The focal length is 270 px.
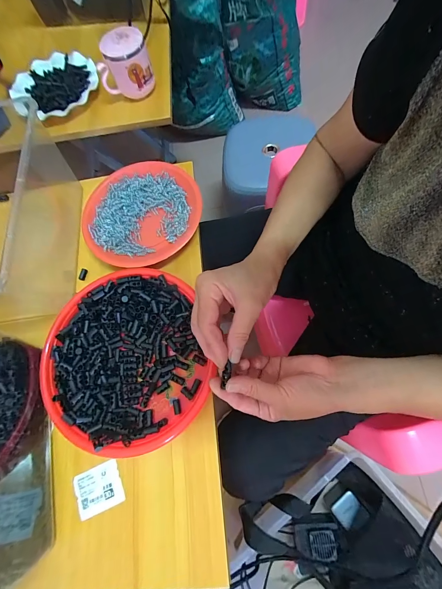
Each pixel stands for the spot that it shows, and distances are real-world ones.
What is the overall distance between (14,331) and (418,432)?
1.892 ft

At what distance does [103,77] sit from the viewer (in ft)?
1.689

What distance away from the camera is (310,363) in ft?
0.941

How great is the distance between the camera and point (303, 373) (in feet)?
0.924

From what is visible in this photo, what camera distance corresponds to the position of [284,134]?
1.136 m

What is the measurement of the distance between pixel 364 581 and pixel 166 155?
1360mm

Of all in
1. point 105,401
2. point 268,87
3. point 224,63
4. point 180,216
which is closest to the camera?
point 105,401

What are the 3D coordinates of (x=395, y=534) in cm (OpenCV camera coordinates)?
(29.6, 40.8, 45.3)

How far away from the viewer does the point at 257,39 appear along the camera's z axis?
36.98 inches

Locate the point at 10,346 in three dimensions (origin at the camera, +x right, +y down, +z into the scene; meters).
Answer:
(-0.261, 0.064, 0.330)

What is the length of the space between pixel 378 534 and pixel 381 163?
590 mm

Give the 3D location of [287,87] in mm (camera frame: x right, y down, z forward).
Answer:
(274, -849, 1093)

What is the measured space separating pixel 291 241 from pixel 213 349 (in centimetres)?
16.0

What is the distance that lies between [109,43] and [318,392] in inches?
25.65

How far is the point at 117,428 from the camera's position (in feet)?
1.103

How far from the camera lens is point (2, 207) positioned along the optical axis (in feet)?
1.679

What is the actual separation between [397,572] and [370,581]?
4.6 cm

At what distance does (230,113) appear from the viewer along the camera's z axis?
1123 millimetres

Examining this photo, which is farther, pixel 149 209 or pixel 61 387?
pixel 149 209

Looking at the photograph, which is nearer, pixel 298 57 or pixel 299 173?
pixel 299 173

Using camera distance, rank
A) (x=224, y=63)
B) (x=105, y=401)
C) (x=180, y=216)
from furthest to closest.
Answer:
(x=224, y=63) → (x=180, y=216) → (x=105, y=401)

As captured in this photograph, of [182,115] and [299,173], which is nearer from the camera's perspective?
[299,173]

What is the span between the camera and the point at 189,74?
0.901 metres
